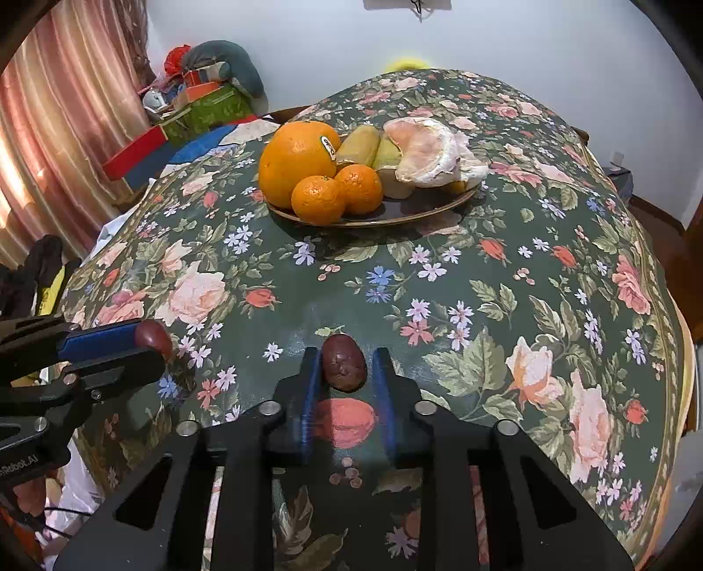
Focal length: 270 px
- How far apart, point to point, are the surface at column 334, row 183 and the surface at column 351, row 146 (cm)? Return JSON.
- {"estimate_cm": 8.0}
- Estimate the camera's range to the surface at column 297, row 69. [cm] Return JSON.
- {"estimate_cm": 113.5}
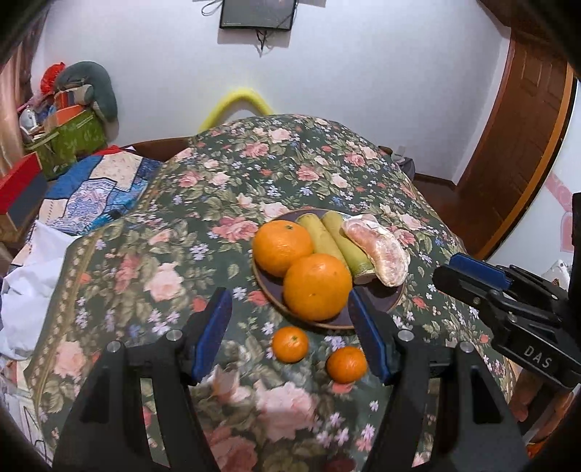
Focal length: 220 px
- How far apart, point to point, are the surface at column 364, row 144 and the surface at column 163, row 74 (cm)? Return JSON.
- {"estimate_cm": 124.3}
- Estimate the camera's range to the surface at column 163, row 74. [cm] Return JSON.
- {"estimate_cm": 91.9}
